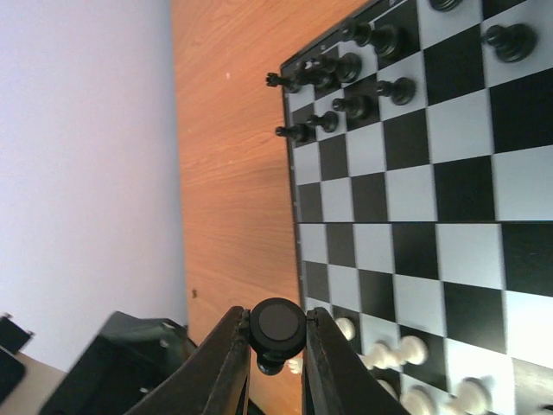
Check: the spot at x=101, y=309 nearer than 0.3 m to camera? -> No
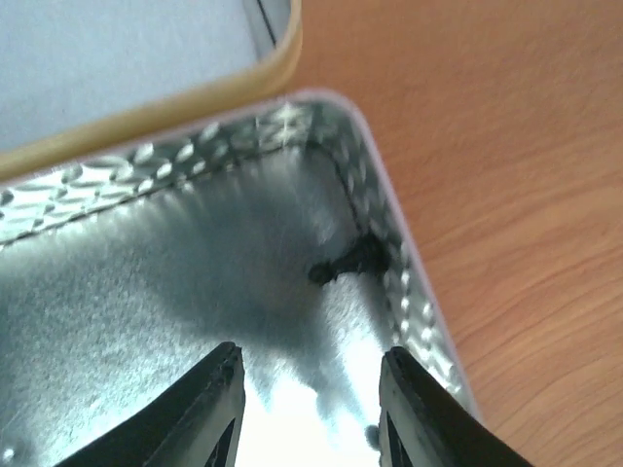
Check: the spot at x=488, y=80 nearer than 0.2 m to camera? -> Yes
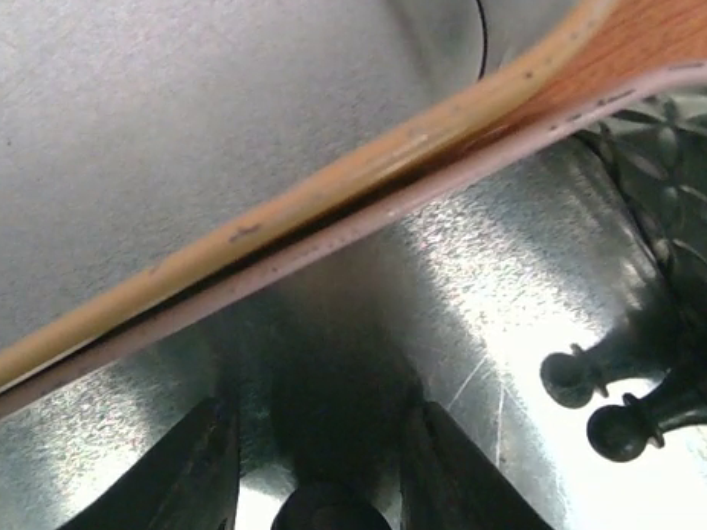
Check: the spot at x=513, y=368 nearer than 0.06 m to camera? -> No
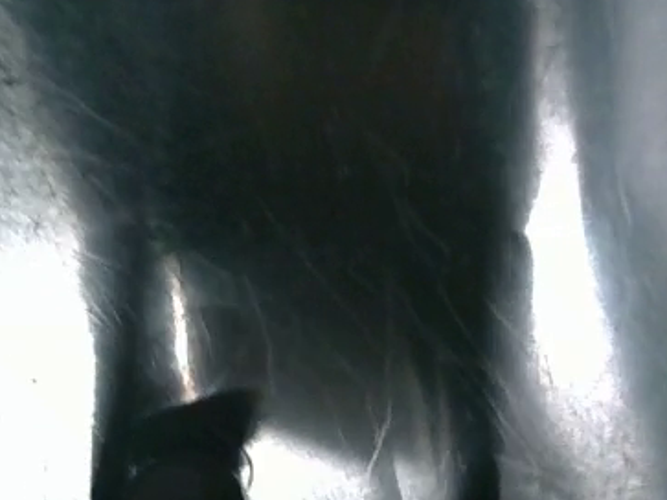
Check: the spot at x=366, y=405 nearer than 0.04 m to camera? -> No
